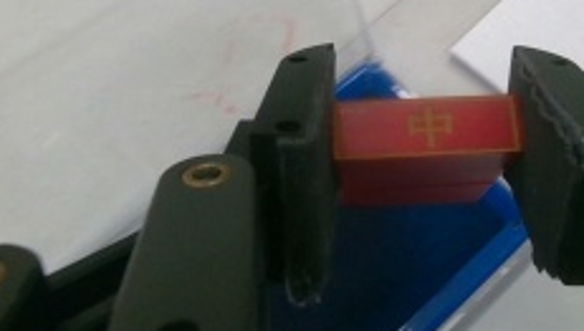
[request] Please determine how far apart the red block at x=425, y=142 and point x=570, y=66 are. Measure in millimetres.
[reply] Close to 30 millimetres.
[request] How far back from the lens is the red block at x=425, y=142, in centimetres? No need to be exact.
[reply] 10 centimetres, roughly.
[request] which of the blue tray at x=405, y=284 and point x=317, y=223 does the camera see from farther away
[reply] The blue tray at x=405, y=284 is the more distant one.
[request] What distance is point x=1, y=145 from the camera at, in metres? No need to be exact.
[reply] 0.22 metres.
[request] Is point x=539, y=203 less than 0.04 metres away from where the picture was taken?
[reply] nope
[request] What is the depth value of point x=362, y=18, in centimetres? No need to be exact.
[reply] Its depth is about 22 centimetres.
